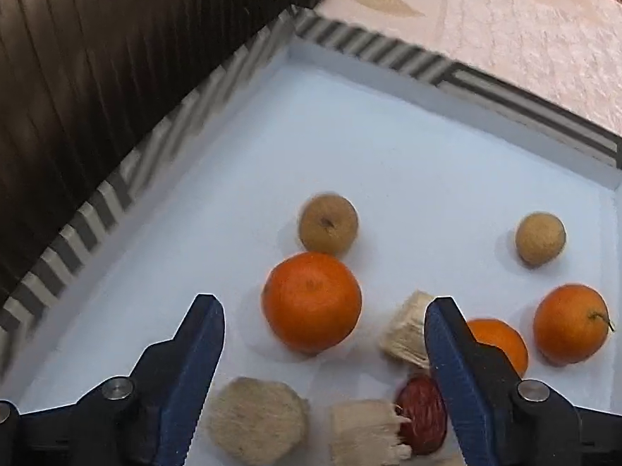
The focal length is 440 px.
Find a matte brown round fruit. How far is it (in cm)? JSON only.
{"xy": [328, 224], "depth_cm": 16.0}
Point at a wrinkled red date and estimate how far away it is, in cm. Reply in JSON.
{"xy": [422, 414], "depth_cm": 12.5}
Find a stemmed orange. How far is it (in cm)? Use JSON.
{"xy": [572, 323], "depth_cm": 13.5}
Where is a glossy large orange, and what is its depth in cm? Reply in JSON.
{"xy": [312, 312], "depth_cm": 13.3}
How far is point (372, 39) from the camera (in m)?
0.225
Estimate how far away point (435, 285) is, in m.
0.171
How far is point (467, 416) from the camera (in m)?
0.080
